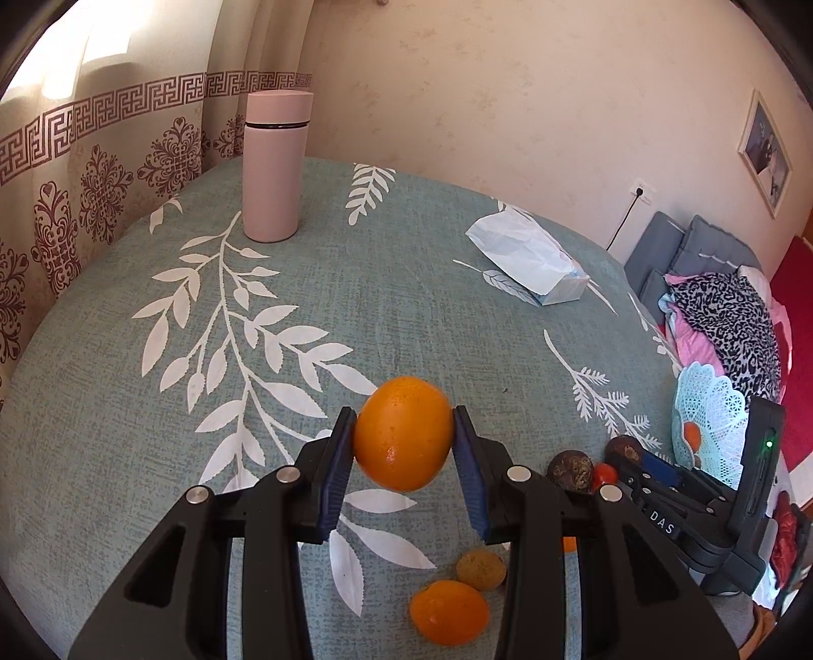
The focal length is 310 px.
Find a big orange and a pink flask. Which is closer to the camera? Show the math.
Big orange: pixel (405, 427), depth ≈ 10.2 cm
Pink flask: pixel (278, 115), depth ≈ 21.0 cm
Comparison: 10.2 < 21.0
Answer: big orange
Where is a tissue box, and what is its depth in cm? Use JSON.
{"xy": [571, 285], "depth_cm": 34.2}
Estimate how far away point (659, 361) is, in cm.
34.7
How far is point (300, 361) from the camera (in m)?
0.22
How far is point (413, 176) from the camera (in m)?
0.46
